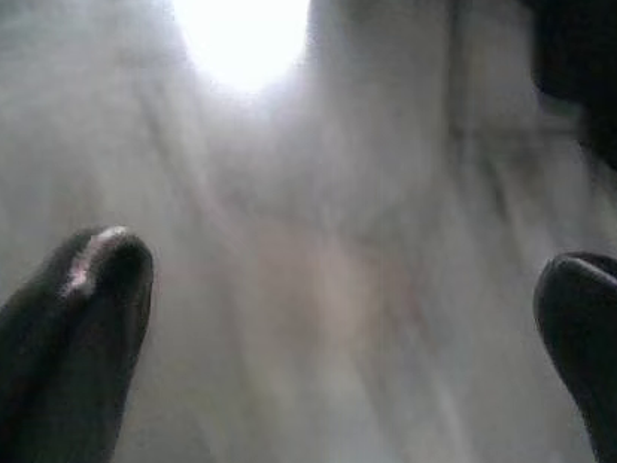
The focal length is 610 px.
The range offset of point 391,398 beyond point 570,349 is 75.4 centimeters.
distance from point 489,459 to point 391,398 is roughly 14.9 centimeters
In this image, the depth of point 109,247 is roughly 8.8 centimeters.
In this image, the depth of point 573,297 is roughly 9.2 centimeters.
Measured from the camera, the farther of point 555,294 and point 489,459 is point 489,459.
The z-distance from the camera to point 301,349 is 91.3 centimeters.
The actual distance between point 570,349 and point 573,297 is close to 0.8 centimeters.
